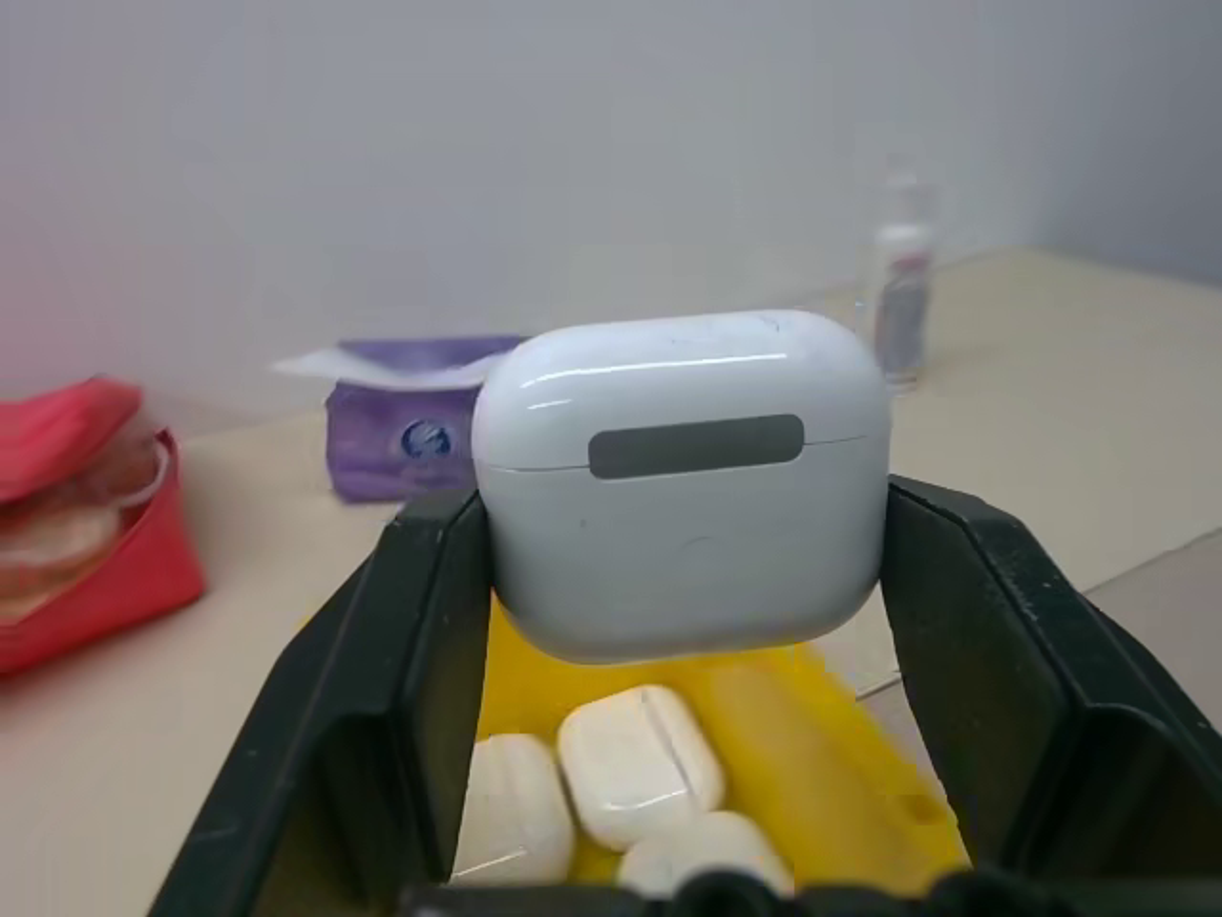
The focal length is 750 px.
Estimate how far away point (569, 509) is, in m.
0.09
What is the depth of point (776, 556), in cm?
8.8
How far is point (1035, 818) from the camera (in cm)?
6.3
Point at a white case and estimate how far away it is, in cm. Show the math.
Pixel: (680, 472)
Endpoints: (486, 505), (887, 464)
Size in pixels = sqrt((887 - 486)^2 + (505 - 464)^2) = 403 px
True size: about 4.7 cm
Distance from the camera = focal length * true size / size in pixels = 750 * 4.7 / 403 = 8.7 cm
